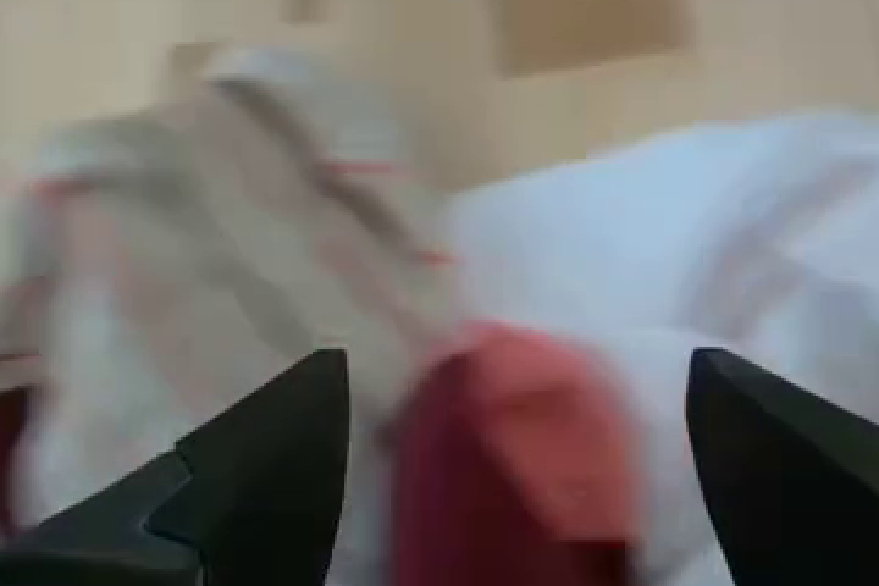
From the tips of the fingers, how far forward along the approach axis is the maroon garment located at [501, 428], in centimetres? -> 2.9cm ahead.
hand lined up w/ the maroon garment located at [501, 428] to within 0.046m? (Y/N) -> Y
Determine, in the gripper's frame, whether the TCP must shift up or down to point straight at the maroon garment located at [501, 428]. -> Go down.
